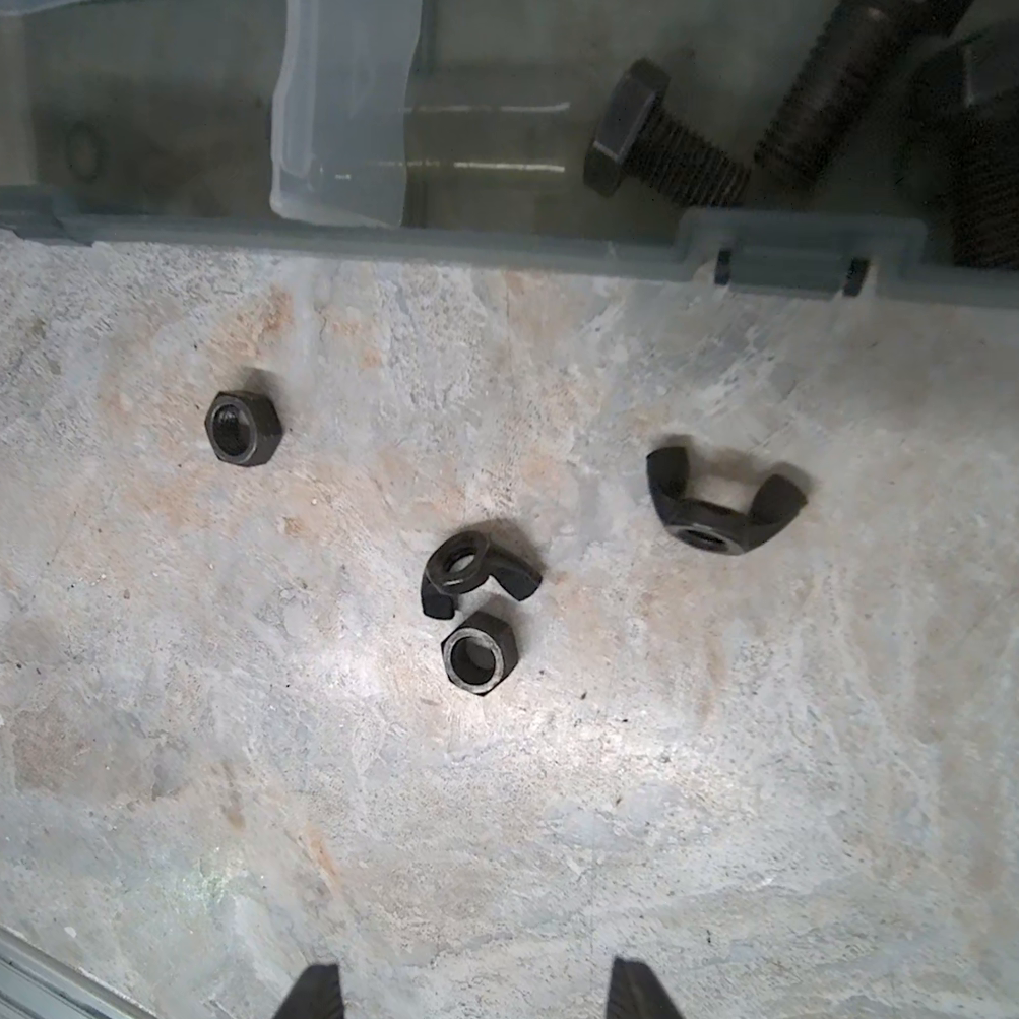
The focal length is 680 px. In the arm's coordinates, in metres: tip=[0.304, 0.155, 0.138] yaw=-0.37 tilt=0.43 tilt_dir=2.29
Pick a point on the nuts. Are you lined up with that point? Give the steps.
Nuts: pixel (505, 644)
Where the gripper would land: (623, 681)
Offset right in the picture: about -0.035 m
Offset up in the picture: about 0.009 m
Picture right, in the arm's axes = (cos(yaw), sin(yaw)) = (cos(-0.37), sin(-0.37)) = (0.932, -0.362)
Picture up, in the arm's axes = (-sin(yaw), cos(yaw)) = (0.362, 0.932)
Move = offset right * picture right + offset up * picture up = -0.035 * (0.932, -0.362) + 0.009 * (0.362, 0.932) = (-0.029, 0.021) m
Goal = tip + move = (0.304, 0.155) + (-0.029, 0.021) = (0.275, 0.176) m
Distance to move = sqrt((-0.029)^2 + 0.021^2) = 0.036 m
Lined up (within 0.02 m)? 0.036 >= 0.02, so no
